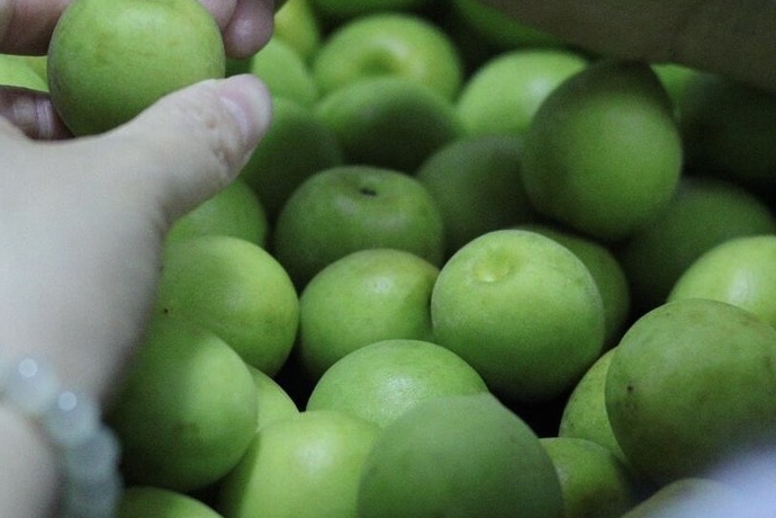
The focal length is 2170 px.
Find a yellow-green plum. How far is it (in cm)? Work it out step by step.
Pixel: (458, 499)
Edge pixels: (361, 482), (562, 514)
Size in the image = sqrt((562 - 361)^2 + (514 - 482)^2) = 204 px
True size ≈ 3.5 cm
Depth = focal length * true size / size in the image = 2170 * 3.5 / 204 = 37.2 cm
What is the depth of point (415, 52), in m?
0.542
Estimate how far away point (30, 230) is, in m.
0.330
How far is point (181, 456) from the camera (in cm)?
38.8
